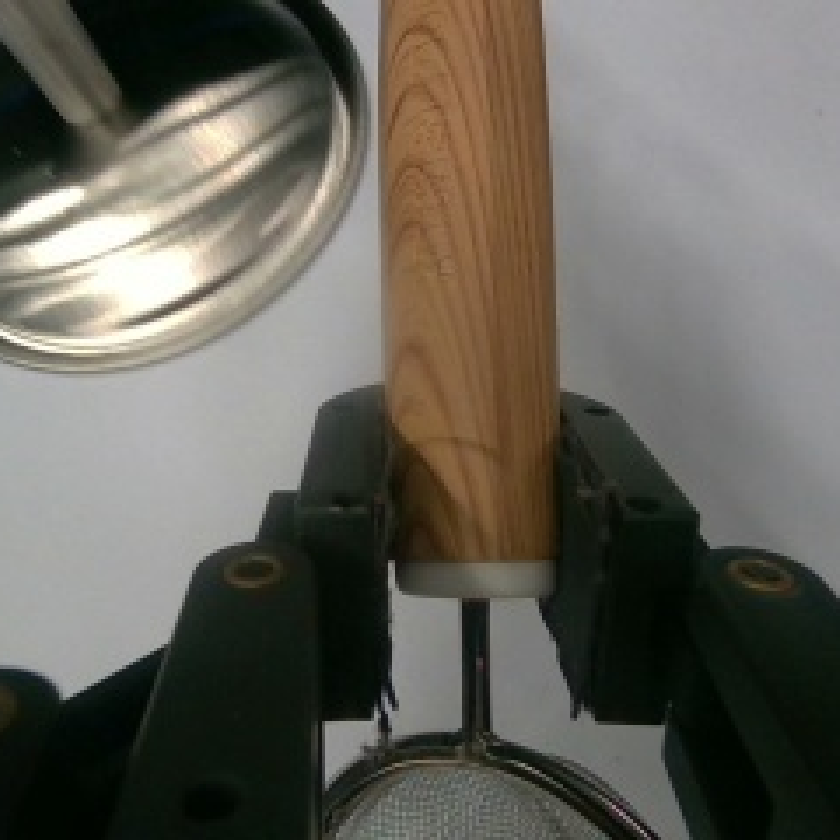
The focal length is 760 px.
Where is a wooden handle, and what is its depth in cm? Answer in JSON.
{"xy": [463, 124], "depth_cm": 9.4}
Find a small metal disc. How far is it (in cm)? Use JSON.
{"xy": [96, 239], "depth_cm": 21.2}
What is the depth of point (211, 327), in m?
0.202
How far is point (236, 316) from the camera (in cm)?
20.2
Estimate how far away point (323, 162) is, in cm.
21.1
